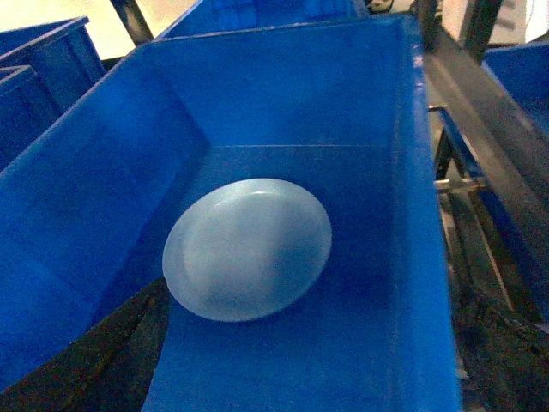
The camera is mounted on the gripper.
distance from pixel (282, 284) to the tray near (246, 249): 0.067 meters
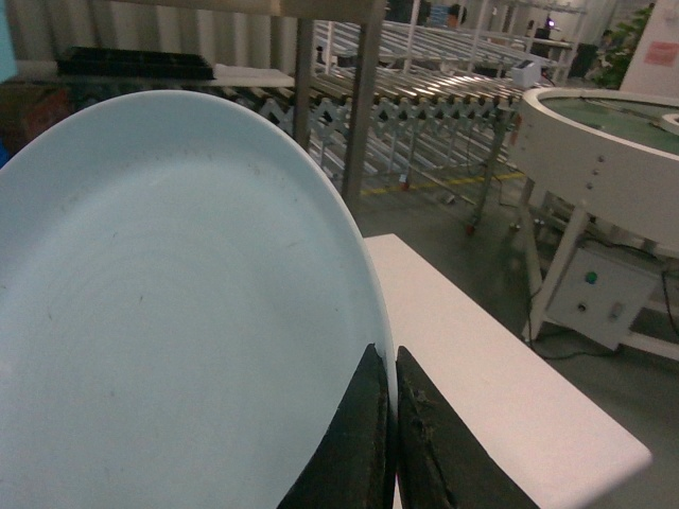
distance from pixel (301, 139) to the white table near (498, 393): 1.078 meters
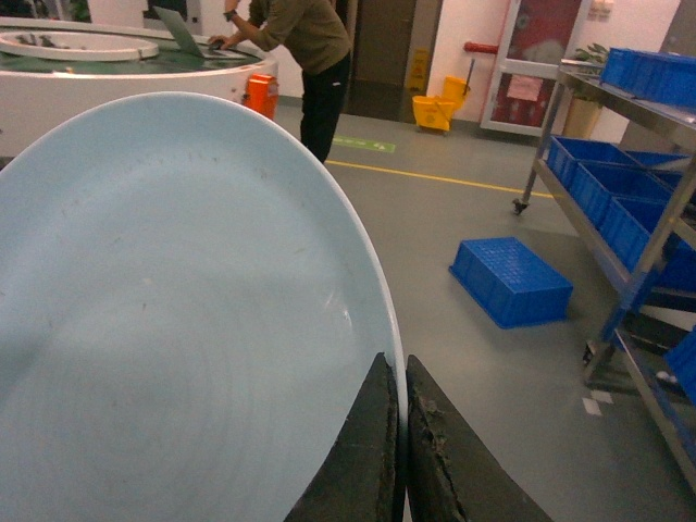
distance from the stainless-steel shelf near (660, 241) to pixel (209, 451): 1.504 meters
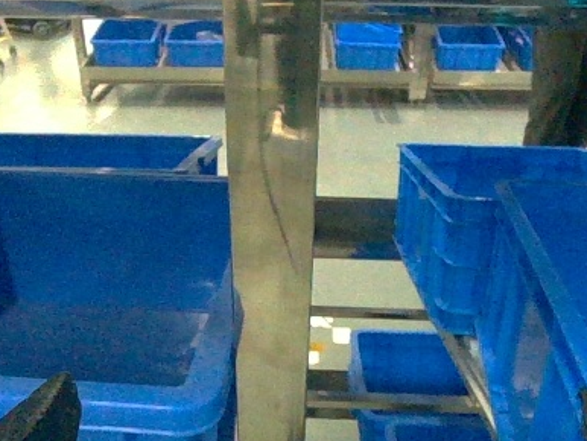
distance from pixel (306, 148) to pixel (473, 279): 0.500 meters
